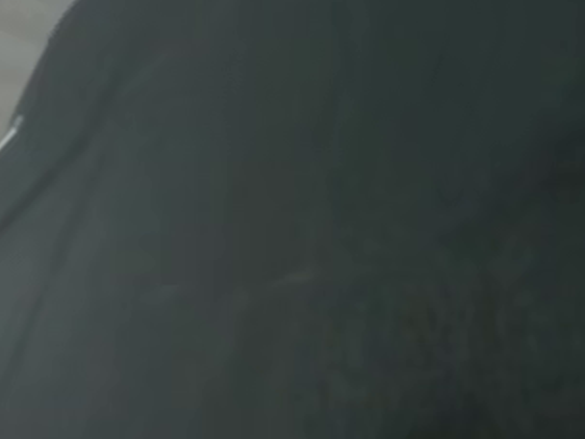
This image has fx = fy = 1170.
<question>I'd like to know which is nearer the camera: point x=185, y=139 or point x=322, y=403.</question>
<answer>Between point x=185, y=139 and point x=322, y=403, the one more in the foreground is point x=322, y=403.</answer>
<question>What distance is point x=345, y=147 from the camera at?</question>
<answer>The photo places point x=345, y=147 at a depth of 35.2 centimeters.</answer>
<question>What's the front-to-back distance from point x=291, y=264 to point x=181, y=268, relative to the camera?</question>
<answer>The extra depth of point x=181, y=268 over point x=291, y=264 is 7.2 centimeters.</answer>
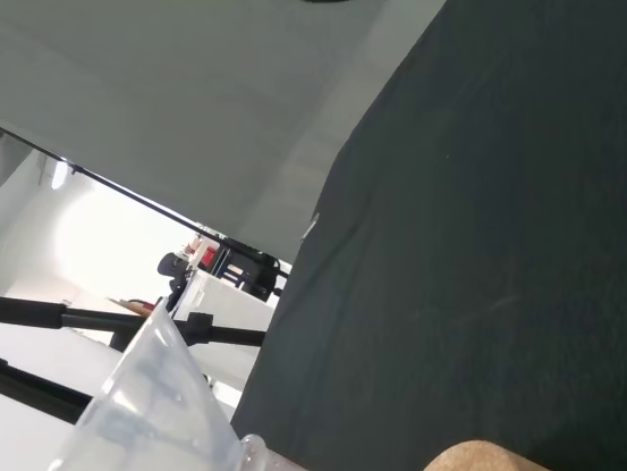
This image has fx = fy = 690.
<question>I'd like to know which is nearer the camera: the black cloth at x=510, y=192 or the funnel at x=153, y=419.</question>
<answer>Between the black cloth at x=510, y=192 and the funnel at x=153, y=419, the one more in the foreground is the funnel.</answer>
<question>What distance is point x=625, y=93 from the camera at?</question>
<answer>The photo places point x=625, y=93 at a depth of 28.8 centimeters.</answer>
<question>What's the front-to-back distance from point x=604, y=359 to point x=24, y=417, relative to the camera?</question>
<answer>The extra depth of point x=24, y=417 over point x=604, y=359 is 235.2 centimeters.</answer>
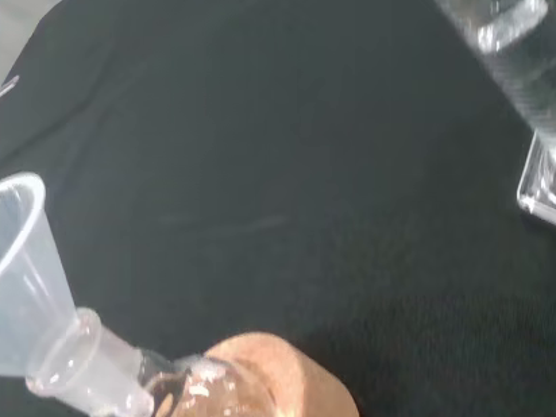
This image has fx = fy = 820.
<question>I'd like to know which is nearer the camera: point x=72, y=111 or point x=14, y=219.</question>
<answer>Between point x=72, y=111 and point x=14, y=219, the one more in the foreground is point x=14, y=219.</answer>
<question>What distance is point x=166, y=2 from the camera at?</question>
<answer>The photo places point x=166, y=2 at a depth of 70.8 centimeters.</answer>
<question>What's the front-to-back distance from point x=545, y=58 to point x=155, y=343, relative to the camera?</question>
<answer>The extra depth of point x=155, y=343 over point x=545, y=58 is 15.5 centimeters.</answer>
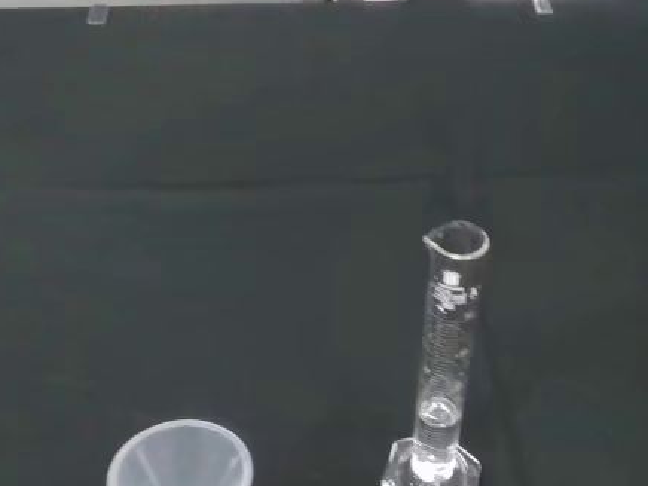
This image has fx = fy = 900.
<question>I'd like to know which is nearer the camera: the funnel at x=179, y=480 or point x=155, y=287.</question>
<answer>Between the funnel at x=179, y=480 and point x=155, y=287, the one more in the foreground is the funnel at x=179, y=480.</answer>
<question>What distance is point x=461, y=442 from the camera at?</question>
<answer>The photo places point x=461, y=442 at a depth of 57.9 centimeters.</answer>
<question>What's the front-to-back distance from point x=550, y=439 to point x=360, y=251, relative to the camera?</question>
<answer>The extra depth of point x=360, y=251 over point x=550, y=439 is 13.6 centimeters.</answer>
